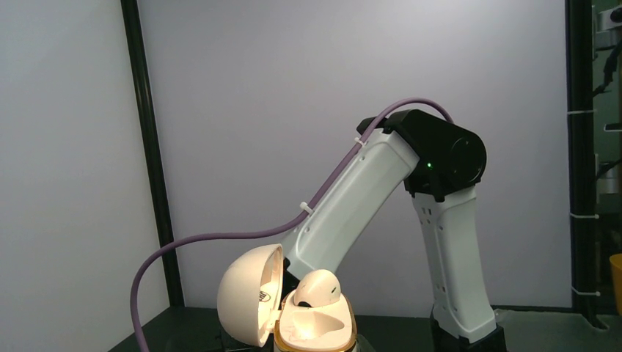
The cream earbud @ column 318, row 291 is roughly 0.04 m across.
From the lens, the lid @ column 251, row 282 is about 0.27 m away.
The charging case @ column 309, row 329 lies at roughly 0.26 m from the camera.
